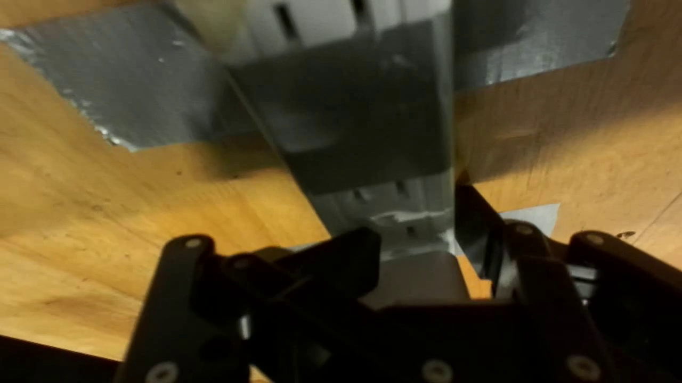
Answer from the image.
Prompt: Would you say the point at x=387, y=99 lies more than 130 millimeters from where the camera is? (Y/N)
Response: N

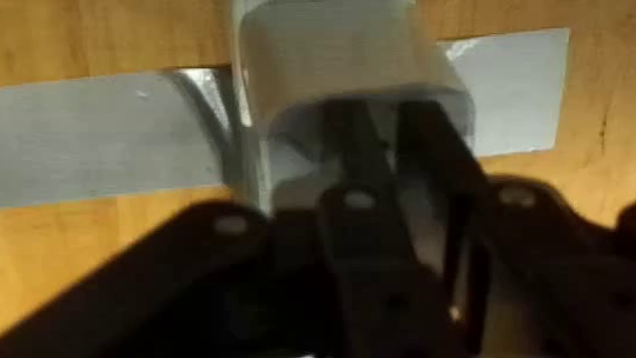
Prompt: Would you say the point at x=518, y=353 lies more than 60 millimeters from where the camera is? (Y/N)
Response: Y

